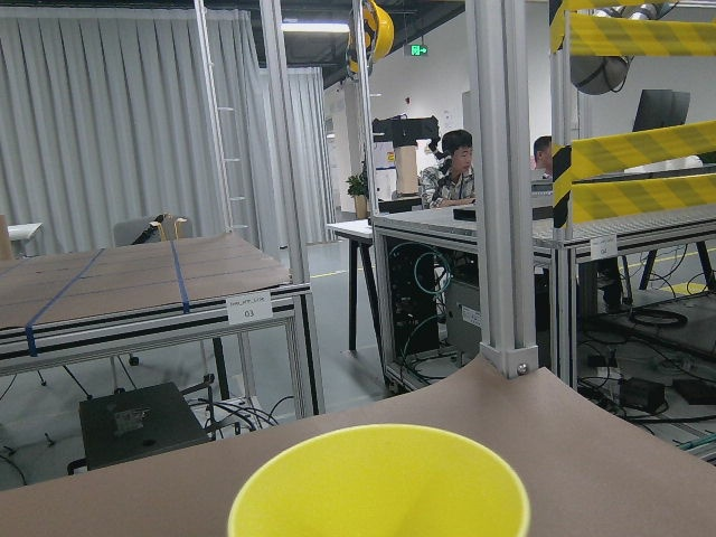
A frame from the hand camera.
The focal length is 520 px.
### Along the camera's viewing axis, how much farther is the spot at x=709, y=231 than the spot at x=368, y=495? No need to be exact.
It's 45 inches deeper.

### Compare the depth of the spot at x=163, y=471 and the spot at x=432, y=236. Which is farther?
The spot at x=432, y=236 lies farther out.

### Which object, the spot at x=587, y=28 or the spot at x=213, y=291, has more distance to the camera?
I think the spot at x=587, y=28.

### What's the range from the camera to the spot at x=184, y=487? No need to be exact.
That's 12 inches.

### distance the spot at x=709, y=231 and the spot at x=213, y=291
No need to be exact.
That's roughly 49 inches.

### What's the as-the-crow-flies distance from the spot at x=368, y=495 to the spot at x=587, y=28? No need to be exact.
~49 inches

